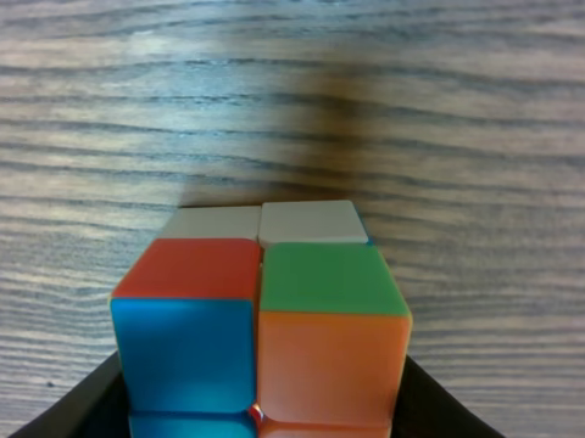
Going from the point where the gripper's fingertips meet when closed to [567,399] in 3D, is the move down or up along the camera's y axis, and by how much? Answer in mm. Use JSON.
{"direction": "down", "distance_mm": 25}

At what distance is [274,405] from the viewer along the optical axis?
0.230 ft

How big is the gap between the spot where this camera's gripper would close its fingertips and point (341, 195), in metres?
0.049

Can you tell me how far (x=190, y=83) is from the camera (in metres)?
0.098

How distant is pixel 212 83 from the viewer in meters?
0.098

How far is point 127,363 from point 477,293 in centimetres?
10.1

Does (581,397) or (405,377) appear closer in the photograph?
(405,377)

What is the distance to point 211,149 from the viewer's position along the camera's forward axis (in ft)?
0.343

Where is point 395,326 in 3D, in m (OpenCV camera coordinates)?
(0.016, 0.017, 0.064)

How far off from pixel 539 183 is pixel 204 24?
96mm

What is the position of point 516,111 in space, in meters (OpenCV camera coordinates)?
(0.055, -0.027, 0.103)

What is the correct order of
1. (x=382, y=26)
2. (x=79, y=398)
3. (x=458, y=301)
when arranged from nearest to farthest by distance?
(x=79, y=398)
(x=382, y=26)
(x=458, y=301)

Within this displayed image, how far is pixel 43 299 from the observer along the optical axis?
0.121m

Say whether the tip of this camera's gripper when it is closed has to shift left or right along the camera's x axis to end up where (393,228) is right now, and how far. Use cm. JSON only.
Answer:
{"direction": "right", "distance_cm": 3.7}

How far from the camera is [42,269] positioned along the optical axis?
0.117 metres

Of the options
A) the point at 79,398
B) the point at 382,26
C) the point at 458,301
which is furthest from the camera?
the point at 458,301

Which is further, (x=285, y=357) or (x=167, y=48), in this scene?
(x=167, y=48)

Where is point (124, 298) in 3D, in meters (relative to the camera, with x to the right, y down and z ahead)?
(-0.028, 0.013, 0.063)

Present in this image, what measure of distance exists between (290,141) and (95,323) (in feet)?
0.286

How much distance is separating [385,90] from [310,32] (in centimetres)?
2.3

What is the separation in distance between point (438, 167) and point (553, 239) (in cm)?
4.0

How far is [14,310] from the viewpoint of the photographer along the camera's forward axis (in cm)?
12.3

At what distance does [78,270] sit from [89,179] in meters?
0.031

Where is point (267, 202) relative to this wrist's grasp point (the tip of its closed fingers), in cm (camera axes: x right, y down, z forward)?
(0.2, -3.9, 1.6)

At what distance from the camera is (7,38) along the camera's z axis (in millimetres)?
93

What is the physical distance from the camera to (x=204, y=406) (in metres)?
0.070

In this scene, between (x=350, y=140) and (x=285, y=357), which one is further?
(x=350, y=140)
